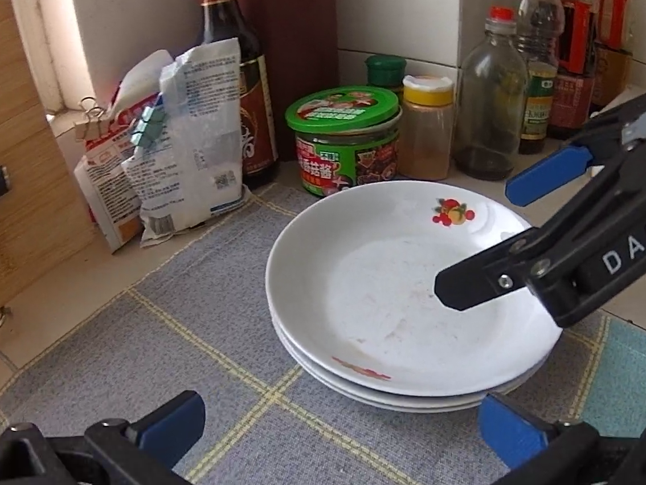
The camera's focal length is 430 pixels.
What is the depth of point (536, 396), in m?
0.227
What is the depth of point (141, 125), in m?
0.289
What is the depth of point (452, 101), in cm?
35.8
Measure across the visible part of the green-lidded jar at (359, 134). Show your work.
Physical size ≈ 9.1 cm
Endpoints: (297, 149), (398, 125)
Size in the image = √((398 − 297)² + (149 − 125)²) = 104 px
